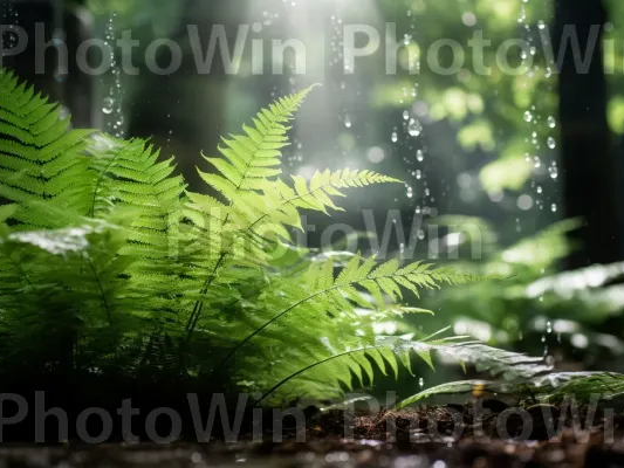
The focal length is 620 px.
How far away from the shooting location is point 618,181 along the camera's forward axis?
21.9 ft

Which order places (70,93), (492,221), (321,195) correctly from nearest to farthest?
(321,195)
(70,93)
(492,221)

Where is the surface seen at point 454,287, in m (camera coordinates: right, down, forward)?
(1.64, 0.61, 7.13)

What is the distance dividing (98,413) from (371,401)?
1068 millimetres

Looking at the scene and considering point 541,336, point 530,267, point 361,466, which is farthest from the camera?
point 530,267

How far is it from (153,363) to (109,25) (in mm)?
6149

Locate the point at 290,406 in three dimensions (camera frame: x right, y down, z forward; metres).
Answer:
(-0.07, 0.56, 2.03)

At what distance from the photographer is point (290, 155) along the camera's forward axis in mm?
8015

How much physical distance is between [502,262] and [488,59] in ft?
11.3

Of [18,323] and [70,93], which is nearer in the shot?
[18,323]

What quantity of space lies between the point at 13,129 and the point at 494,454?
1.47m

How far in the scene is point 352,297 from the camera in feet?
6.20

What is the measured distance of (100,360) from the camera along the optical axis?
1.71 metres

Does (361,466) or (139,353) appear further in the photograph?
(139,353)

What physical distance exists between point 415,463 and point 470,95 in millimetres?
8105

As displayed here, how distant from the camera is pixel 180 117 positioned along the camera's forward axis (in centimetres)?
340

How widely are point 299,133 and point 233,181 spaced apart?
7.32 m

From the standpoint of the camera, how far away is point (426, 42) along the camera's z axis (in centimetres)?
892

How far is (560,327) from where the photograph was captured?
5361mm

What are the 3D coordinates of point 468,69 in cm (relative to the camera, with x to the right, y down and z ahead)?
(222, -232, 877)

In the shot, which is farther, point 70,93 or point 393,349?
point 70,93

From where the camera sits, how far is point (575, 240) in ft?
21.9

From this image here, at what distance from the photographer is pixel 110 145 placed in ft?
5.87
